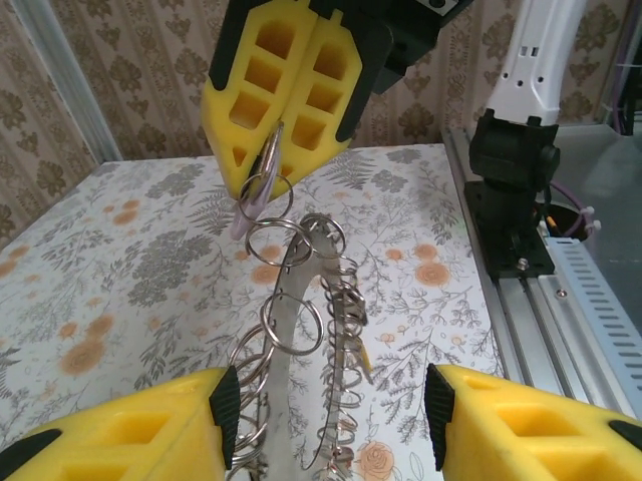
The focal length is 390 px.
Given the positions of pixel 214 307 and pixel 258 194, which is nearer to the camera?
pixel 258 194

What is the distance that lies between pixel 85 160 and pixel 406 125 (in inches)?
26.88

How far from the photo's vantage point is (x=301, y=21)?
0.119m

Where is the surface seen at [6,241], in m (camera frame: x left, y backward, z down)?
(0.537, -0.652, 0.000)

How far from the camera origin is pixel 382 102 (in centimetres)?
73.7

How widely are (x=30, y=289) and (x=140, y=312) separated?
0.621 feet

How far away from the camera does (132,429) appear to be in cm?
7.2

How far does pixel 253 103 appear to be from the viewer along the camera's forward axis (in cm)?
12.5

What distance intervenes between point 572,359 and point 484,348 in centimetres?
7.6

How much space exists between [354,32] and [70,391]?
0.433m

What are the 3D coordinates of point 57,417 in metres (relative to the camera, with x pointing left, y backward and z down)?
(0.253, -0.367, 0.167)

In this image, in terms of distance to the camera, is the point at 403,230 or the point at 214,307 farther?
the point at 403,230

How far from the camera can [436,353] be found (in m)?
0.374

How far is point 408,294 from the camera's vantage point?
17.21 inches

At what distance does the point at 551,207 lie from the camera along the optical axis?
52.9 centimetres

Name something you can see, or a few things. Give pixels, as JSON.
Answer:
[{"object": "keyring", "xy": [300, 321]}]

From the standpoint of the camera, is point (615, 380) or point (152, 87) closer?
point (615, 380)

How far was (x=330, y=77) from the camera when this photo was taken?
0.418ft
